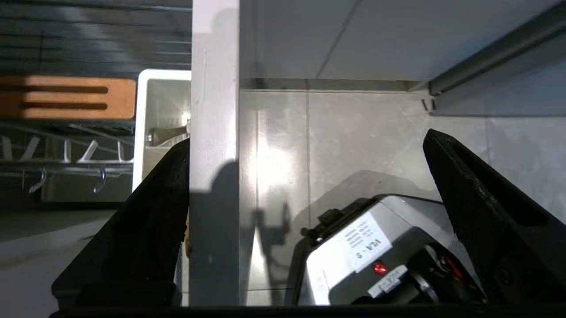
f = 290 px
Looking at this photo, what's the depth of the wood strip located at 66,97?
It's about 288mm away.

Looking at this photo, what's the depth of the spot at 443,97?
It's about 801mm away.

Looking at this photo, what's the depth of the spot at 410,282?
It's about 647mm away.

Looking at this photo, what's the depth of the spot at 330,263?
It's about 603mm away.

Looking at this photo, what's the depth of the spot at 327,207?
It's about 851mm away.

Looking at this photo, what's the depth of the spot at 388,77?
It's about 764mm away.

